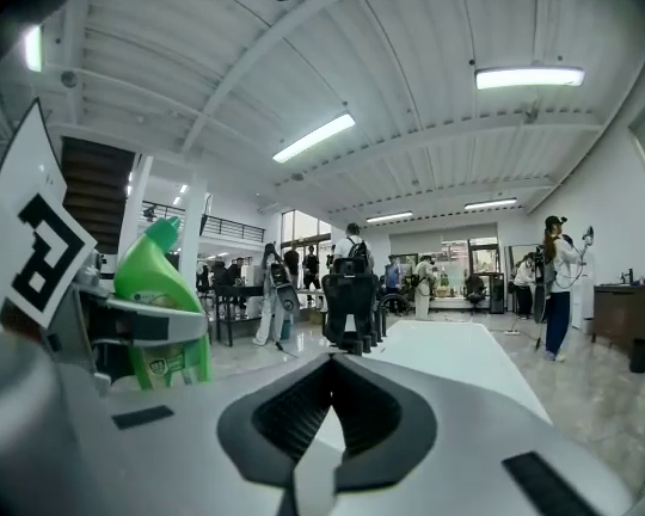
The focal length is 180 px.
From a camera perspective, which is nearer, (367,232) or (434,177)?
(434,177)

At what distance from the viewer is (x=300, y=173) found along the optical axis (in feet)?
8.783

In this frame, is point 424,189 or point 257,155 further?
point 424,189

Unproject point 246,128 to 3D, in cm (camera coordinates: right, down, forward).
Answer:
(-103.1, -175.3, 208.3)

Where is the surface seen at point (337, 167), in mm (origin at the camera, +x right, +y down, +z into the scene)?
(235, -1484, 2811)

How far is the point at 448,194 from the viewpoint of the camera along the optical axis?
10.997ft

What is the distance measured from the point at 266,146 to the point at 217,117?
2.692 ft

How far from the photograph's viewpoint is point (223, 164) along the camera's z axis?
2712 millimetres

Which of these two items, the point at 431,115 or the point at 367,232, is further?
the point at 367,232

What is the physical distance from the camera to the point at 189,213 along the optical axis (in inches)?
90.73

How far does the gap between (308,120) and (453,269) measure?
4919 mm

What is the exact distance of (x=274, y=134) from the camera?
2.244 metres

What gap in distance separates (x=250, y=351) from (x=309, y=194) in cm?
332.5

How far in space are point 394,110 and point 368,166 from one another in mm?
1211

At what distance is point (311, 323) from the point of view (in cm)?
399.6

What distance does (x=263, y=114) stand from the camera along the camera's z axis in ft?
6.168

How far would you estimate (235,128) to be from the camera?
6.760ft

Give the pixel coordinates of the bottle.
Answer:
(161,287)
